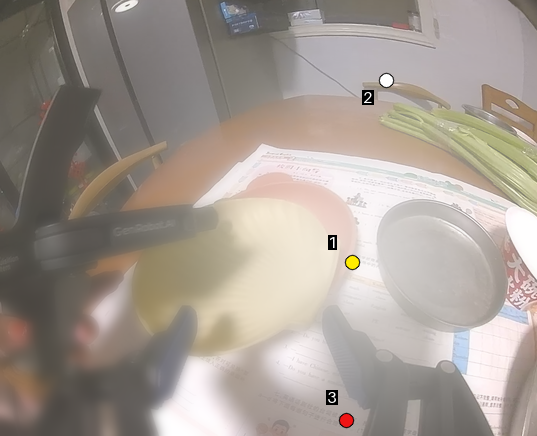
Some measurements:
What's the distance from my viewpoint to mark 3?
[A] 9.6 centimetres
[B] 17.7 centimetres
[A] 9.6 centimetres
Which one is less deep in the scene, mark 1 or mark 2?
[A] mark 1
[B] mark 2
[A] mark 1
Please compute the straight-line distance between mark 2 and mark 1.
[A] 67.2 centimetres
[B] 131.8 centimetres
[B] 131.8 centimetres
